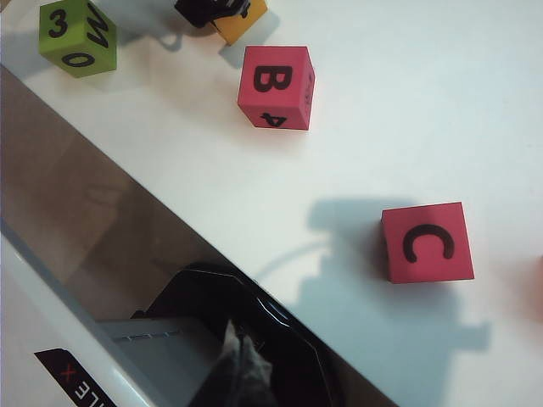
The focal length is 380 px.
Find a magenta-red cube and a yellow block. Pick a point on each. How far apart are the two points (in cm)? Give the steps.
Magenta-red cube: at (277, 74), depth ≈ 30.4 cm
Yellow block: at (231, 27), depth ≈ 35.7 cm
Difference across the image ≈ 7.4 cm
Depth difference = 35.7 − 30.4 = 5.3 cm
Total distance = √(difference across the image² + depth difference²) = √(7.4² + 5.3²) = 9.1 cm
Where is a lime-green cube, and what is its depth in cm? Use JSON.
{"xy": [78, 36], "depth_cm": 35.7}
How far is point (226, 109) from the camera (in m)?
0.366
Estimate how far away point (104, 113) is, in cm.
39.7
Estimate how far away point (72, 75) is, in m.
0.415
